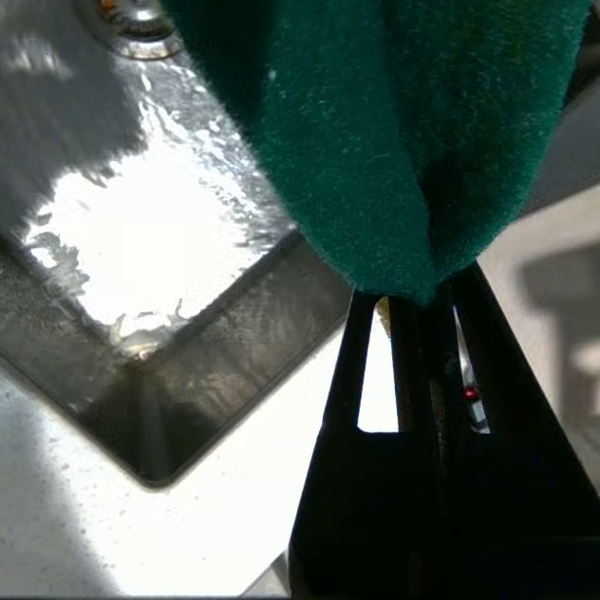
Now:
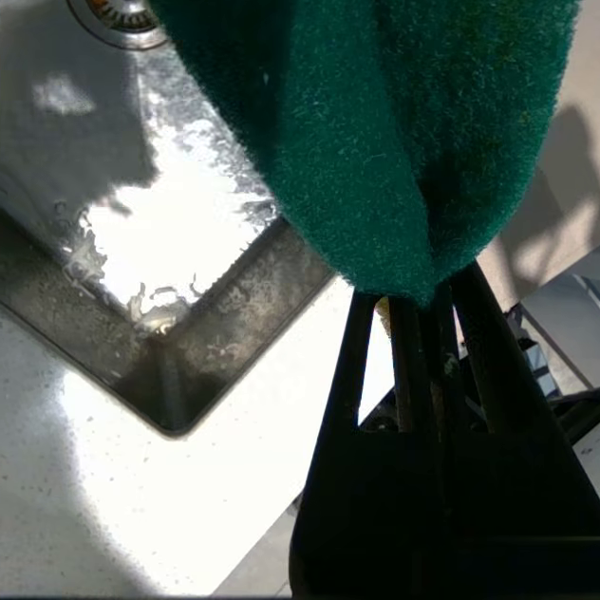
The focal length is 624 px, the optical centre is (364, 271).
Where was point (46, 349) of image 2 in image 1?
[25, 389]
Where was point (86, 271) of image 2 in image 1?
[66, 289]
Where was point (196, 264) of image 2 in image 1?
[183, 289]
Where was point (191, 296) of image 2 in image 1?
[175, 322]
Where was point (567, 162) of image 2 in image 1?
hidden
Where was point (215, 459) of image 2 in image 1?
[195, 515]
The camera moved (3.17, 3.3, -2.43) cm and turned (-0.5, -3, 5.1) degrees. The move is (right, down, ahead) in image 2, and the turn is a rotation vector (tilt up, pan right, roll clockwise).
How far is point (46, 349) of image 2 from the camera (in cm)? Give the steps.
Match in image 1: (25, 389)
Lens distortion: small
Without the rotation = (25, 389) rotated by (0.5, 3, -5.1) degrees = (78, 408)
Disparity in y = 408 - 349 = 59 px
Pixels from centre = 408 - 271 = 137 px
Depth = (focal length · move down - pixels from centre · move ahead) / disparity = (624 · 3.3 - 137 · (-2.43)) / 59 = (2059.2 - (-332.91)) / 59 = 2392.11 / 59 = 40.5 cm
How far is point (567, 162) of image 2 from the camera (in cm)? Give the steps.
Match in image 1: hidden, so can't triangulate
Depth by eye ≈ 54.8 cm
